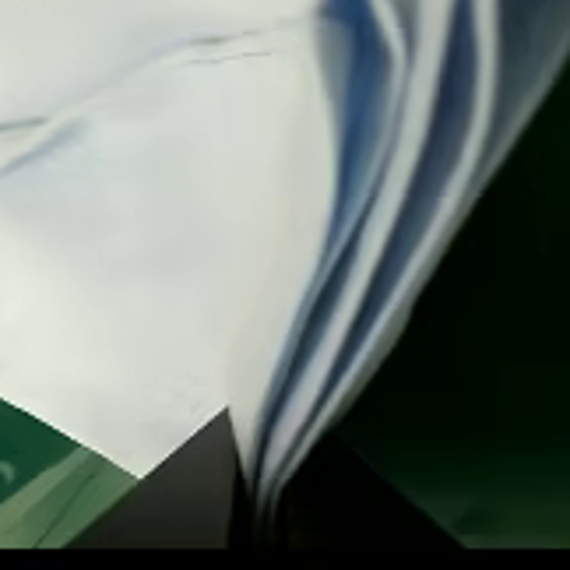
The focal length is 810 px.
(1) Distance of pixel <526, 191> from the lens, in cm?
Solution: about 16.3 centimeters
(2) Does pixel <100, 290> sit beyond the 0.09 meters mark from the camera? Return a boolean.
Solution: true
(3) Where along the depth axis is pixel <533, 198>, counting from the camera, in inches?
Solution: about 6.4 inches
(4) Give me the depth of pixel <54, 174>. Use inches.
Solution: about 8.8 inches
